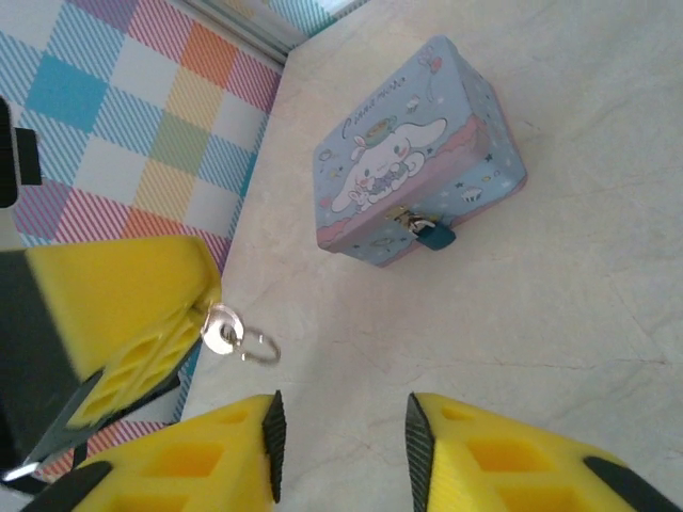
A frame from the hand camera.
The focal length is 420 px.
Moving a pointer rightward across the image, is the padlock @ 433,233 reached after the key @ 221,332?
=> yes
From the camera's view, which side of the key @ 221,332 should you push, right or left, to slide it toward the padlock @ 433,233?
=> left
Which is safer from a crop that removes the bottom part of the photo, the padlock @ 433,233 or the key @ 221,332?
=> the padlock
